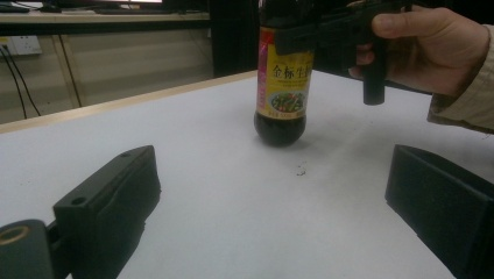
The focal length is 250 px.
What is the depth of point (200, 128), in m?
0.356
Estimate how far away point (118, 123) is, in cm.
35.8
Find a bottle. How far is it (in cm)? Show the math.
Location: (283, 70)
Edge pixels: (257, 71), (310, 73)
Apparent size = √((310 - 257)² + (73 - 71)²) = 53 px
Physical size ≈ 5.8 cm
Distance from the camera = focal length · physical size / apparent size = 250 · 5.8 / 53 = 27.4 cm
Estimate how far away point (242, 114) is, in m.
0.405
